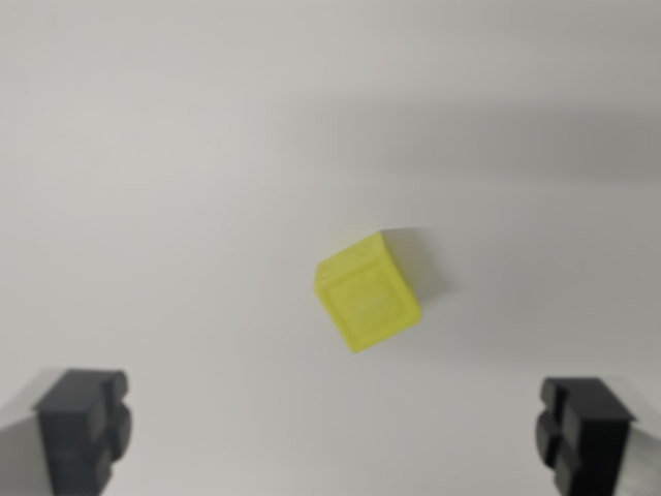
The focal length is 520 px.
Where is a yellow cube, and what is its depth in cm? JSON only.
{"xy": [362, 288], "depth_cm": 33.6}
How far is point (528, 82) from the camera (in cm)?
34.9
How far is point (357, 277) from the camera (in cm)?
33.4
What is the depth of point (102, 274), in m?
0.39
